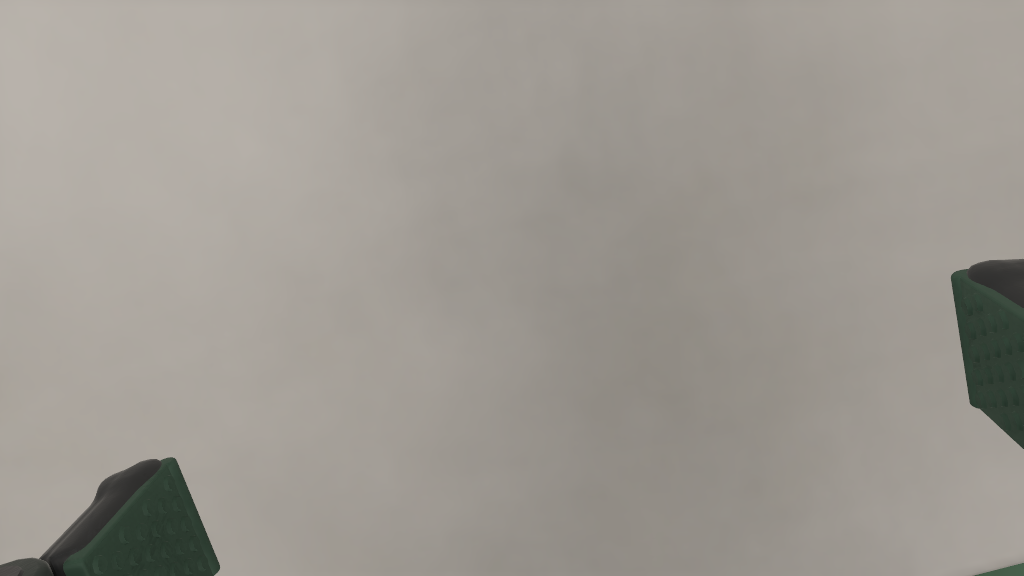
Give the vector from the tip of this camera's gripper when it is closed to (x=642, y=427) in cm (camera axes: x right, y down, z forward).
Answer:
(4.6, 3.3, 22.5)

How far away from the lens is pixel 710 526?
40.5 centimetres

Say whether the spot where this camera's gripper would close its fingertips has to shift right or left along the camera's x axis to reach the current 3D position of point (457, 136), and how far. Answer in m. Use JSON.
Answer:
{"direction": "left", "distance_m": 0.029}

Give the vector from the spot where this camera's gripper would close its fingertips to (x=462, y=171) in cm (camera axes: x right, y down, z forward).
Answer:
(-2.8, -7.0, 19.8)

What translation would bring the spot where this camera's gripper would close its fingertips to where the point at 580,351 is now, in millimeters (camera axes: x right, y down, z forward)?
(19, 1, 217)

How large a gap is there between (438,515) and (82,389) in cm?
15.9

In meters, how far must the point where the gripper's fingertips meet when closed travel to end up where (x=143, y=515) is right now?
0.072

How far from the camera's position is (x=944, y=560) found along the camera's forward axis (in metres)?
0.405

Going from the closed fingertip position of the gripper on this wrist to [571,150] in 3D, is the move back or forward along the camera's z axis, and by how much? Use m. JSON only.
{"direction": "forward", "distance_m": 0.194}

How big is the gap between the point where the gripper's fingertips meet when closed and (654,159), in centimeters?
21.3

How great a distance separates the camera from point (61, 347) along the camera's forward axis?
0.394m

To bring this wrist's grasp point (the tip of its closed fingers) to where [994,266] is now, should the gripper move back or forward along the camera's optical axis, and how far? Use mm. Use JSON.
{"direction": "back", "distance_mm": 19}

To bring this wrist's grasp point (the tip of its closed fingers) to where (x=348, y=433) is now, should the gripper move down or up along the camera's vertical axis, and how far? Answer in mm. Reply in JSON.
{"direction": "down", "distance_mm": 36}

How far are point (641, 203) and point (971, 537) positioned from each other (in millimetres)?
203

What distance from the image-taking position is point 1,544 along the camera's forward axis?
422 millimetres

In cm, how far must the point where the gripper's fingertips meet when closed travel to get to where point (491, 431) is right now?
23.2

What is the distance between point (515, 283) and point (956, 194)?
17.2 cm

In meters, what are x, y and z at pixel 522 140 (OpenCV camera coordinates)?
(0.004, -0.056, 0.362)

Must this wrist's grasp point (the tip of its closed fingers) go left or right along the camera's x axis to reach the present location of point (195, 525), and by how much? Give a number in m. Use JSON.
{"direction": "left", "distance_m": 0.067}

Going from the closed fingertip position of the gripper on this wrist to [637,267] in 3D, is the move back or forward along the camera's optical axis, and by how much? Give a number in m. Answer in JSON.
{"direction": "forward", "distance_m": 0.206}
